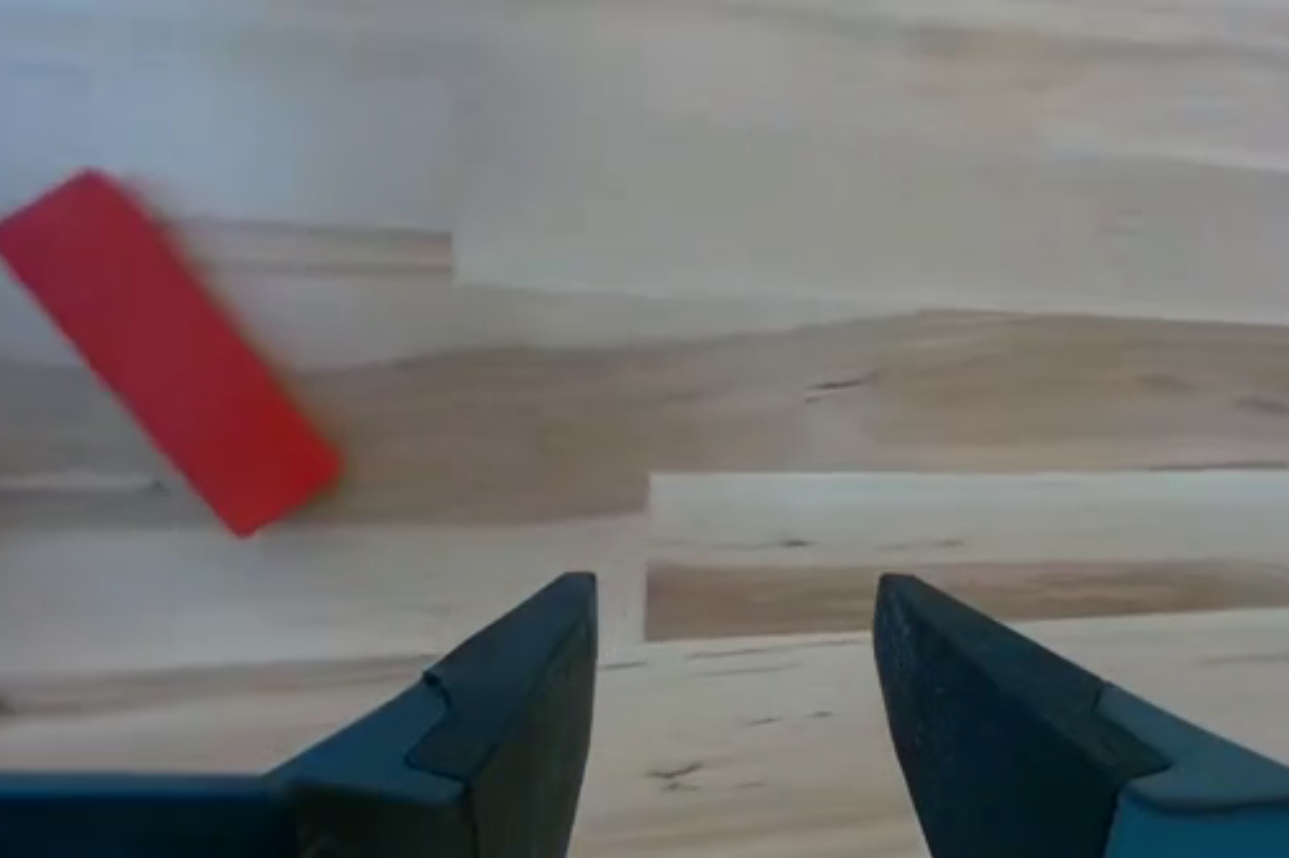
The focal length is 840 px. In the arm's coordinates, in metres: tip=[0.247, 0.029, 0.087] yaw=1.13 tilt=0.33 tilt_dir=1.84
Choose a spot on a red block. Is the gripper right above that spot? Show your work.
Red block: at (91, 256)
Where the gripper would land: (613, 496)
Gap right in the picture ≈ -0.104 m
Gap up in the picture ≈ 0.054 m
Picture right, in the arm's axes = (cos(yaw), sin(yaw)) = (cos(1.13), sin(1.13)) = (0.427, 0.904)
Picture up, in the arm's axes = (-sin(yaw), cos(yaw)) = (-0.904, 0.427)
Move = gap right * picture right + gap up * picture up = -0.104 * (0.427, 0.904) + 0.054 * (-0.904, 0.427) = (-0.093, -0.071) m
Goal = tip + move = (0.247, 0.029) + (-0.093, -0.071) = (0.154, -0.042) m
Length of the move = sqrt((-0.093)^2 + (-0.071)^2) = 0.117 m
Lined up (within 0.02 m)? 0.117 >= 0.02, so no
